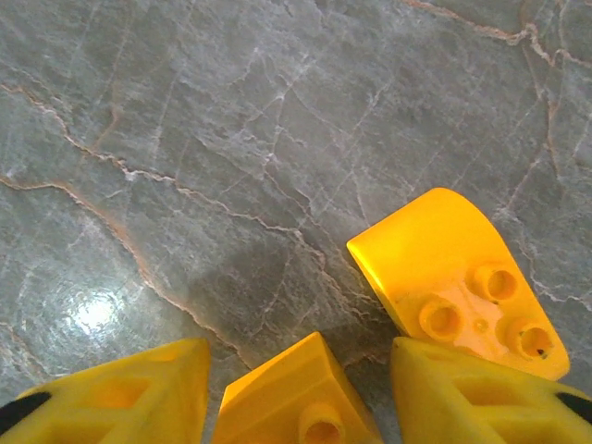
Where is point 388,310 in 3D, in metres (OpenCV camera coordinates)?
(0.024, 0.025, 0.100)

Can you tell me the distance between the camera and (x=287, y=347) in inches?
4.11

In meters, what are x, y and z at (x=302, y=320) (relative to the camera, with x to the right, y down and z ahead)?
(0.001, 0.029, 0.104)

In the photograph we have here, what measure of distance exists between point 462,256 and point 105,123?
0.333 ft

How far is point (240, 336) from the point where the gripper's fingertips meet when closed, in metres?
0.020

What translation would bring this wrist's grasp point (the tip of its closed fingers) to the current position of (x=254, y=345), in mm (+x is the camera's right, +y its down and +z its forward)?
(-13, 1, 10)

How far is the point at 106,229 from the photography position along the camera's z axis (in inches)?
3.96

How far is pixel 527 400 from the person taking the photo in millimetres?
62

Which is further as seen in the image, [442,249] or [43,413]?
[442,249]

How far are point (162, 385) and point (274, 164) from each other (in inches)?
2.43

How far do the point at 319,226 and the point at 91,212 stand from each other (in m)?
0.064

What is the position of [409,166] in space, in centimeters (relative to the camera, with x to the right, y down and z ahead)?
(3.2, -1.5, 10.5)

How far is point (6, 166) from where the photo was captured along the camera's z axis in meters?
0.099

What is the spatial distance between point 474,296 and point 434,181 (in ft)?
0.115

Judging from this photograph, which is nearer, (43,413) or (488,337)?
(43,413)

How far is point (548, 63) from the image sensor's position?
10.7 cm

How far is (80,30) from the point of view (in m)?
0.099

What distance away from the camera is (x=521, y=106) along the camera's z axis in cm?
10.7

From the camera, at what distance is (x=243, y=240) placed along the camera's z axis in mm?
103

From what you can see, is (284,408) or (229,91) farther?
(229,91)

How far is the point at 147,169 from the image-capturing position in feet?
0.331

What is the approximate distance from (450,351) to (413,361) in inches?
0.40

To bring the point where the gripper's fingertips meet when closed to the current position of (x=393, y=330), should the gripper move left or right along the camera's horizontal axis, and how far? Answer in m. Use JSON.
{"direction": "right", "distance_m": 0.027}

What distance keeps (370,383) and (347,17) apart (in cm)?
10.7
